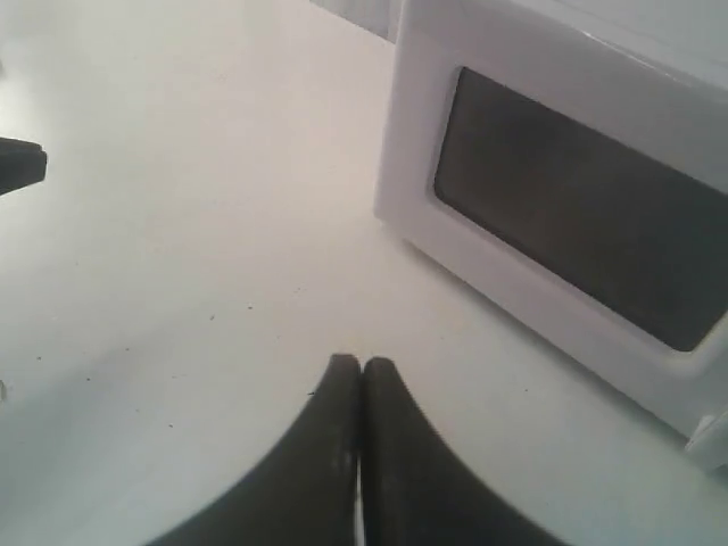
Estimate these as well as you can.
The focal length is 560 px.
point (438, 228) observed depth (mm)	510
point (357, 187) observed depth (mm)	665
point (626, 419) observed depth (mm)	453
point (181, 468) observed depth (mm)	401
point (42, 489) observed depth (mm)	383
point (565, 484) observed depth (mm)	409
